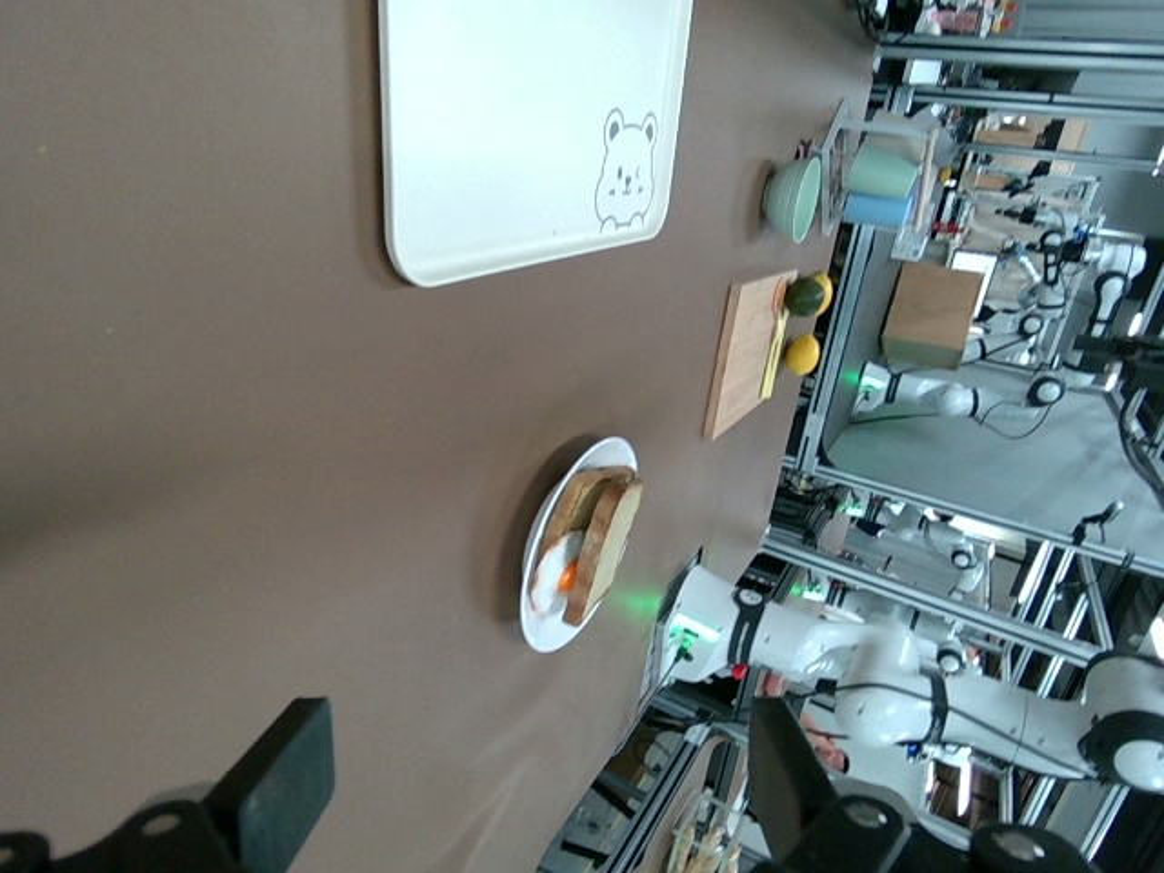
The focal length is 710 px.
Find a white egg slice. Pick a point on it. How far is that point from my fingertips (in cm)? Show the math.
Where the fingertips would meet: pixel (543, 710), depth ≈ 16.4 cm
White egg slice: pixel (548, 601), depth ≈ 67.6 cm
Forward = object depth − fingertip depth = 67.6 − 16.4 = 51.2 cm
Right of the fingertips ≈ -2.8 cm
Down from the fingertips ≈ 8.8 cm
Total distance = √(forward² + right² + down²) = √(51.2² + (-2.8)² + 8.8²) = 52.0 cm
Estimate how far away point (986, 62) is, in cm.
132.5
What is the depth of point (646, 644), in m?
1.139
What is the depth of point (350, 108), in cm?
35.9
